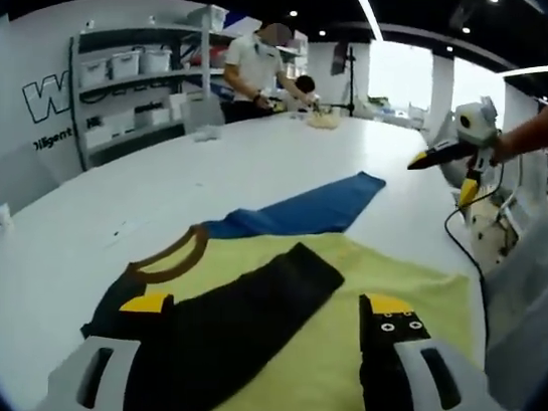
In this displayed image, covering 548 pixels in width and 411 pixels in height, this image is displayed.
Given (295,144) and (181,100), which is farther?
(181,100)

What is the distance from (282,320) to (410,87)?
588.0 centimetres

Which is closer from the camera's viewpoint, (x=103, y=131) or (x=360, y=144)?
(x=360, y=144)

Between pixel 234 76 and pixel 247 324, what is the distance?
59.96 inches

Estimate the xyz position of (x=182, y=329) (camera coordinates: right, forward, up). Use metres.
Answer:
(-0.093, 0.177, -0.127)

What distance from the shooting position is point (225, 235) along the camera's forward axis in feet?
1.031

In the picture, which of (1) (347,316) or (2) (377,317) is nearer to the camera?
(2) (377,317)

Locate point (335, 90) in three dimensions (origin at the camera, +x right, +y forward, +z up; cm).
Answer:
(156.8, 471.0, 290.1)

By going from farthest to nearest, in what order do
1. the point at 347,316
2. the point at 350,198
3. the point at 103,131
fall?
the point at 103,131 → the point at 350,198 → the point at 347,316

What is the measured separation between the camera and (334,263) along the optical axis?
0.264m

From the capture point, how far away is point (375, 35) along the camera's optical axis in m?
3.453

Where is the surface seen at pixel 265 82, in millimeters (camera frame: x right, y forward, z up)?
(-57, 1394, 905)

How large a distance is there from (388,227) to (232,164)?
0.443 m

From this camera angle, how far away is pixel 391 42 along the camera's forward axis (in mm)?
3590

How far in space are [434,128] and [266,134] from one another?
536.7cm

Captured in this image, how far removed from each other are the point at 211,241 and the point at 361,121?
167.7 cm

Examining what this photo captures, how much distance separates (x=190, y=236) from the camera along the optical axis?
309 mm

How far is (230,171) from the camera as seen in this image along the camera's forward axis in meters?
0.551

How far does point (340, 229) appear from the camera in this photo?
0.330m

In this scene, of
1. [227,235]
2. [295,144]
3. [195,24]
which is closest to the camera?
[227,235]

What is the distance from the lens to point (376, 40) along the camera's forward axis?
3.743m

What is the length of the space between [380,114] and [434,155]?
3.153 m

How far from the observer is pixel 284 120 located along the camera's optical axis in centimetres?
138.7
